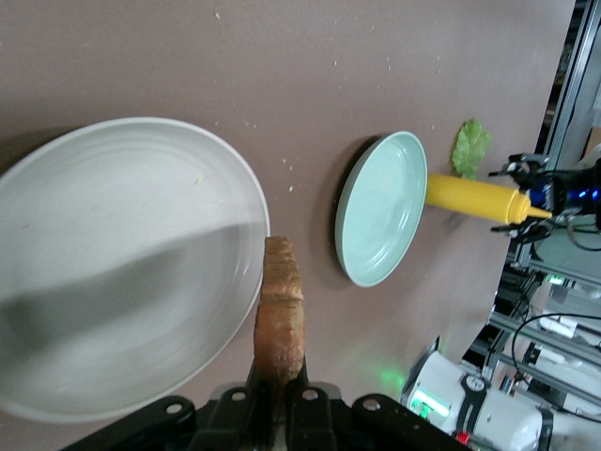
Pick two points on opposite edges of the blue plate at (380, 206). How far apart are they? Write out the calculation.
Physical span ≈ 19.8 cm
Edges: (358, 285), (402, 131)
Span in the image = sqrt((402 - 358)^2 + (285 - 131)^2) = 160 px
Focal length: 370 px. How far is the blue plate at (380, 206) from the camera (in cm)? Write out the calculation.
Depth = focal length * physical span / span in the image = 370 * 19.8 / 160 = 45.8 cm
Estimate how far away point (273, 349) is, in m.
0.128
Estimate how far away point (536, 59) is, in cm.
90.9
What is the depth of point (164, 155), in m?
0.237
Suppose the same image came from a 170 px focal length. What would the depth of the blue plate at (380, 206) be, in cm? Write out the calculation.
Depth = focal length * physical span / span in the image = 170 * 19.8 / 160 = 21.0 cm
